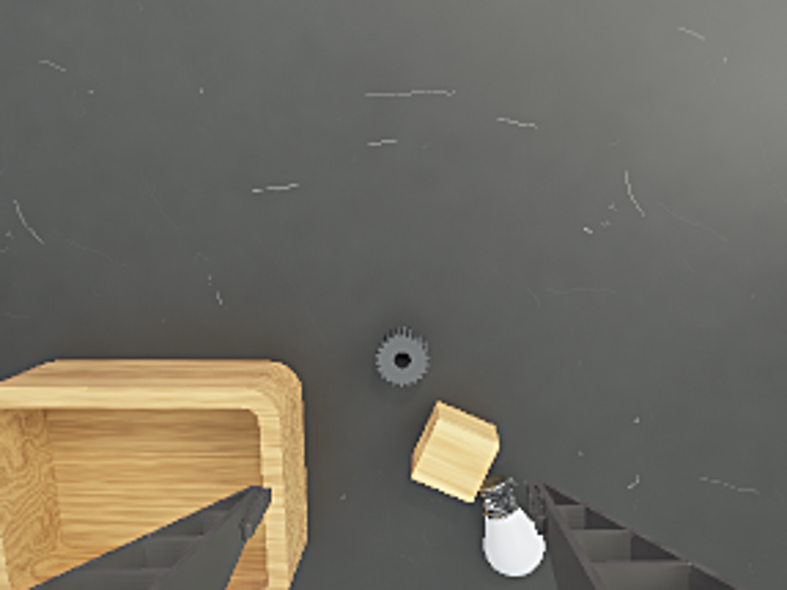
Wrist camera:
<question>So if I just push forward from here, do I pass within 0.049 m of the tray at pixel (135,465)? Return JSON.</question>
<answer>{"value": false}</answer>
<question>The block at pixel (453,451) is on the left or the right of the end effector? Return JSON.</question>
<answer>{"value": "right"}</answer>
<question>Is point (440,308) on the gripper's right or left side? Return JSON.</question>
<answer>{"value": "right"}</answer>
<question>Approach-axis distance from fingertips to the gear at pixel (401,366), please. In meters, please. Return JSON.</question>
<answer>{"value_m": 0.112}</answer>
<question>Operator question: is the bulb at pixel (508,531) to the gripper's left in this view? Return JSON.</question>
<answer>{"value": false}</answer>
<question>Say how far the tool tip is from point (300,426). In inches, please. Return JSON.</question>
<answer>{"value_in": 5.1}</answer>
